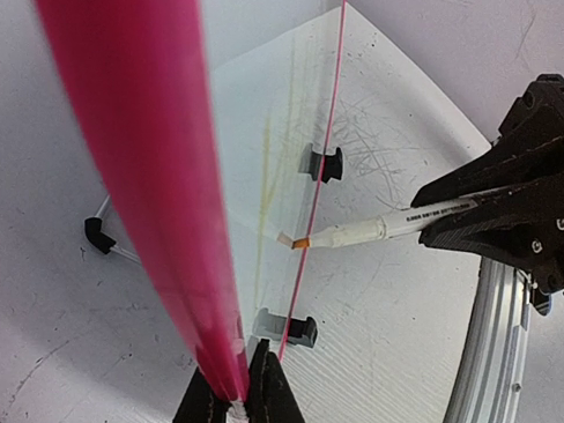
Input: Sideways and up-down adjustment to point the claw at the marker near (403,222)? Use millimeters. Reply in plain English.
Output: Approximately 61 millimeters right and 7 millimeters up.
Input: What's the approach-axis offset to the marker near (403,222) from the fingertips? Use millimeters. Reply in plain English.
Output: Close to 55 millimeters.
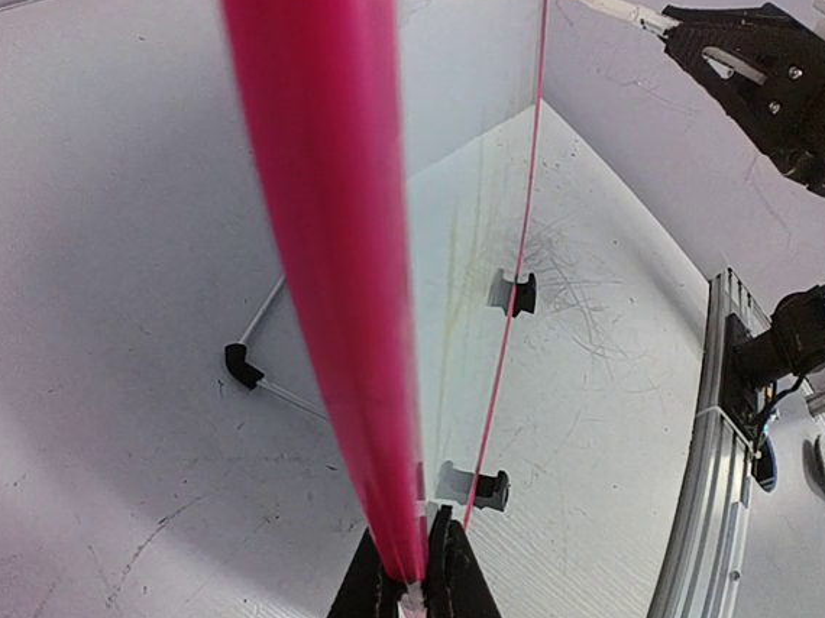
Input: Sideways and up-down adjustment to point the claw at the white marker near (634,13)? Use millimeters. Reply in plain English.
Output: Approximately 96 millimeters right and 119 millimeters up.
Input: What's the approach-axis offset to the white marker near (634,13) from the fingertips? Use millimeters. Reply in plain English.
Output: Close to 154 millimeters.
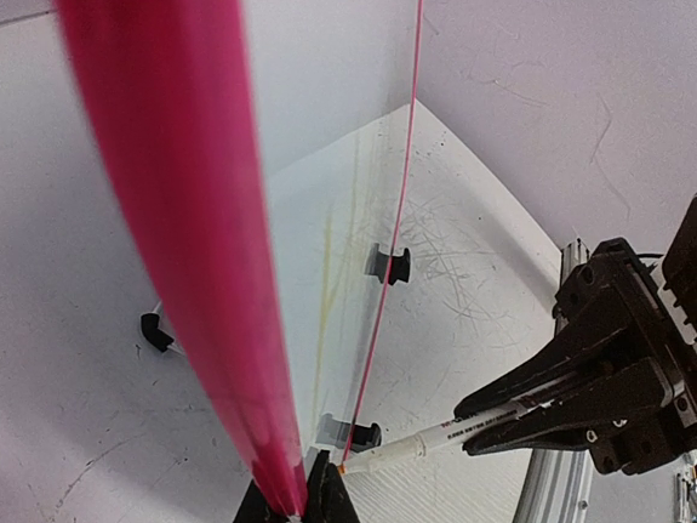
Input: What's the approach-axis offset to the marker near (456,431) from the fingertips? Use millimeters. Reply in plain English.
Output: Close to 35 millimeters.
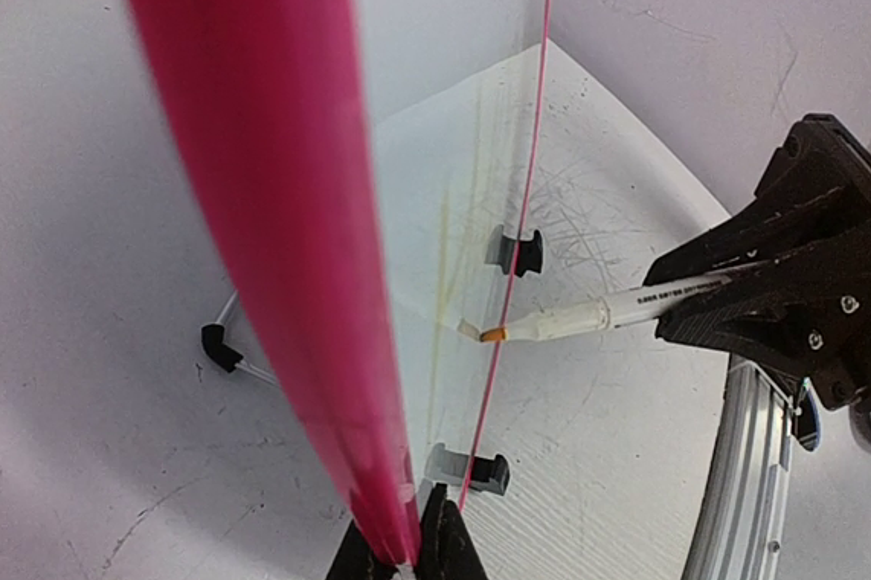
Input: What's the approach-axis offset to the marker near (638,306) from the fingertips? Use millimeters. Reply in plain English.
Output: Close to 54 millimeters.
